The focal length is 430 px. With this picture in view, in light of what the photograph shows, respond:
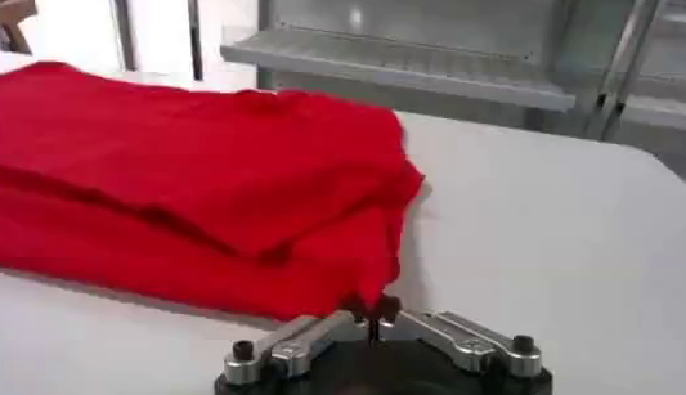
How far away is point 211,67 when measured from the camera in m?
1.163

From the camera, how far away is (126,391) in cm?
18.5

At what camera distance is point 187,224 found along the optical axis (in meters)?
0.291

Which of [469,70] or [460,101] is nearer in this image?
[469,70]

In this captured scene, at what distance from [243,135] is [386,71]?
708mm

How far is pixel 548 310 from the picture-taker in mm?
253

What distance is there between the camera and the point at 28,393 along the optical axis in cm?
18.1

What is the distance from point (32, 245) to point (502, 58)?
52.96 inches

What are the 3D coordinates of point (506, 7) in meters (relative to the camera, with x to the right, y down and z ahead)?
(0.490, -0.568, 1.271)

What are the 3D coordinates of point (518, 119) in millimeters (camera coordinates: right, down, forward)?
(576, -257, 1386)

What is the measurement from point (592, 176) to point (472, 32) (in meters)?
1.015

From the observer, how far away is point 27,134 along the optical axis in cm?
38.9

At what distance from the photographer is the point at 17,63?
0.614m

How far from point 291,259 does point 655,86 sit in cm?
119.1

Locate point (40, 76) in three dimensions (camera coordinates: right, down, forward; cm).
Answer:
(-36.7, -14.6, 53.4)

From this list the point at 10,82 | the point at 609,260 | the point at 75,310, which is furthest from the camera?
the point at 10,82

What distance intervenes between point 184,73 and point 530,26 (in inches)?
53.09

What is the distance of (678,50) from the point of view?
1.053 meters

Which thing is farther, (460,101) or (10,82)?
(460,101)

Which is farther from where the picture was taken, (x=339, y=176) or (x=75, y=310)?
(x=339, y=176)

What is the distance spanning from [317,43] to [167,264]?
1.098 m

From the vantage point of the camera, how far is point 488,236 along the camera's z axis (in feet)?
1.057

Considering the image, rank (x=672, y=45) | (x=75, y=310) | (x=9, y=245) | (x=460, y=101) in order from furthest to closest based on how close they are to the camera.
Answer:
1. (x=460, y=101)
2. (x=672, y=45)
3. (x=9, y=245)
4. (x=75, y=310)
